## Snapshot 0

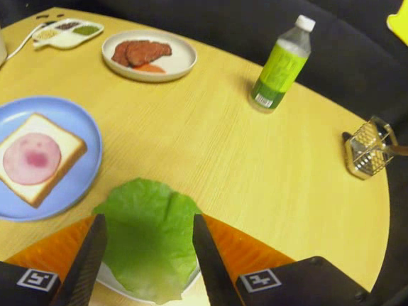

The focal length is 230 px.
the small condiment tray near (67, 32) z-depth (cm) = 41.9
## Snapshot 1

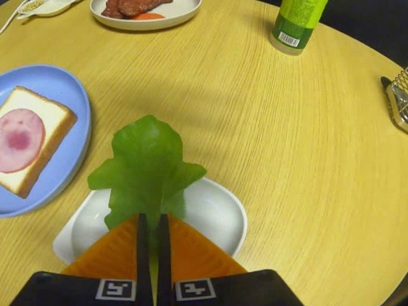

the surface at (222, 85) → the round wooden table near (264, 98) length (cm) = 5.5
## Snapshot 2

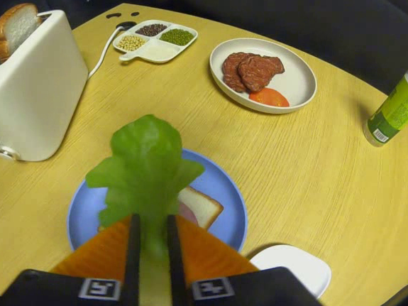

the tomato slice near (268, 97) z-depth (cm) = 36.1
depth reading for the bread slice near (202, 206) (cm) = 25.4
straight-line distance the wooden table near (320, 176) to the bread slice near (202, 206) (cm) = 18.3
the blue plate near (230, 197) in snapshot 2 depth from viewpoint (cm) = 26.5
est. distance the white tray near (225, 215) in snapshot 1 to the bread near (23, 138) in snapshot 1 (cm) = 21.2
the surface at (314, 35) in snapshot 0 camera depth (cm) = 49.4
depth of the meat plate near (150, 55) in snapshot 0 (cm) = 41.4
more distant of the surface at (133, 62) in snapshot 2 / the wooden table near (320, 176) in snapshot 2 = surface at (133, 62) in snapshot 2
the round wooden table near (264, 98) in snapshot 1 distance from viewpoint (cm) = 27.2
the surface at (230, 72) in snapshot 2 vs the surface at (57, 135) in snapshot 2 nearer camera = surface at (57, 135) in snapshot 2
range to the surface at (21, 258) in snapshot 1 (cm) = 15.4
